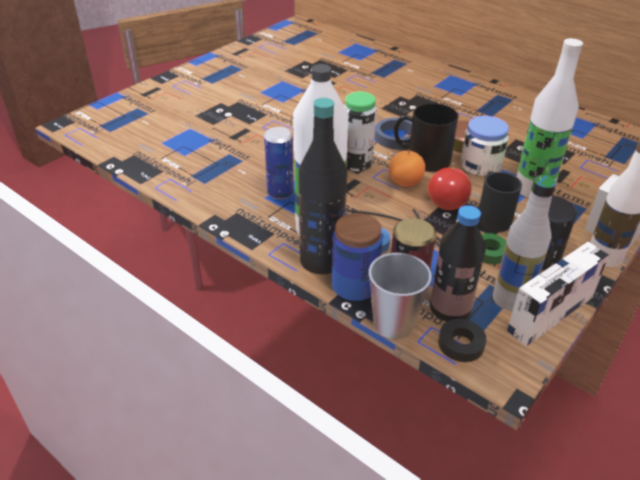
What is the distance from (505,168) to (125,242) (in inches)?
64.74

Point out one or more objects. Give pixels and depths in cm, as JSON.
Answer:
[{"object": "jar", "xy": [484, 145], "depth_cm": 125.0}, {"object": "cup", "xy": [397, 279], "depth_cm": 98.1}]

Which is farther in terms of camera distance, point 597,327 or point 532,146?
point 597,327

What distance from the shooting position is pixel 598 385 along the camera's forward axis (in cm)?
192.6

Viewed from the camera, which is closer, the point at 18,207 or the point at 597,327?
the point at 18,207

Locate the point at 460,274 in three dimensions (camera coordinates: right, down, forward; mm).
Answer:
(204, 50, 929)

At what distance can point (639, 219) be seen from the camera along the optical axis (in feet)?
3.407

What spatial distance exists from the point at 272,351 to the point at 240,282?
0.349 meters

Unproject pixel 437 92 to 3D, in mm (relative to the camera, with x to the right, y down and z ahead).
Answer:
(291, -365, 1581)

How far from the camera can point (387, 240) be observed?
111.7 cm

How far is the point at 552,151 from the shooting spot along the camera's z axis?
1.175 metres

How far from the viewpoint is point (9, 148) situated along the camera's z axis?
3.008 m

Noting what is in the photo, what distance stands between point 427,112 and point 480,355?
0.578 metres

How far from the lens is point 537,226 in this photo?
915 millimetres

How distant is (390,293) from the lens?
2.929 feet

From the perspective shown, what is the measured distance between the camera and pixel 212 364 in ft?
2.387

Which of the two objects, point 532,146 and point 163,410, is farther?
point 532,146

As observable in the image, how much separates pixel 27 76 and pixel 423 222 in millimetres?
2262
